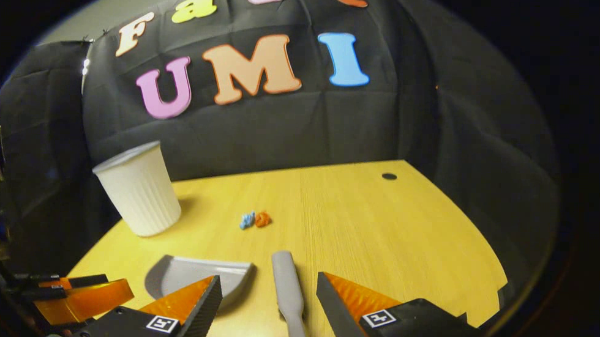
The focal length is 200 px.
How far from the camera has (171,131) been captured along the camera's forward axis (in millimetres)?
743

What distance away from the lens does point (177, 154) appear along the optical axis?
787mm

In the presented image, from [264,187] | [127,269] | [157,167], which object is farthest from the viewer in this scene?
[264,187]

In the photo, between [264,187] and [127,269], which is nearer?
[127,269]

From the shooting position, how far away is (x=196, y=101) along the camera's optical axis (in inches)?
27.86

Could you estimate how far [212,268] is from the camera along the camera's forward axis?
0.324m

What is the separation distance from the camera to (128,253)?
0.338 meters

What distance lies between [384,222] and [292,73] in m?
0.671

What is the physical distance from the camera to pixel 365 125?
2.622 feet

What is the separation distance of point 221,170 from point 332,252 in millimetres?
663

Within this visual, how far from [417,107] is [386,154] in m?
0.319

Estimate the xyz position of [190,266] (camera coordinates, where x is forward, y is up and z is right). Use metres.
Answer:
(0.325, -0.240, -0.232)

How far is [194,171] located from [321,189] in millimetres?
599

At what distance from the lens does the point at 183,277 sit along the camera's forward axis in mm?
291

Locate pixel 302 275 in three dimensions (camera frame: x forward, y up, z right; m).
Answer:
(0.317, -0.224, 0.012)

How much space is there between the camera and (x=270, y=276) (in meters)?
0.318

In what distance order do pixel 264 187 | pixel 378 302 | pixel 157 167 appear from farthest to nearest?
pixel 264 187
pixel 157 167
pixel 378 302

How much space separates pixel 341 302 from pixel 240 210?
501 millimetres

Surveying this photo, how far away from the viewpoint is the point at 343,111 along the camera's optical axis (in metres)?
0.770

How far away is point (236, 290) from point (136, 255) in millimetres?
334

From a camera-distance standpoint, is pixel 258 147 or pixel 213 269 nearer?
pixel 213 269

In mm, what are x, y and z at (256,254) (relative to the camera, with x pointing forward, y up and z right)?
(376, -210, -90)

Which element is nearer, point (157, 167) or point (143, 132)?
point (157, 167)
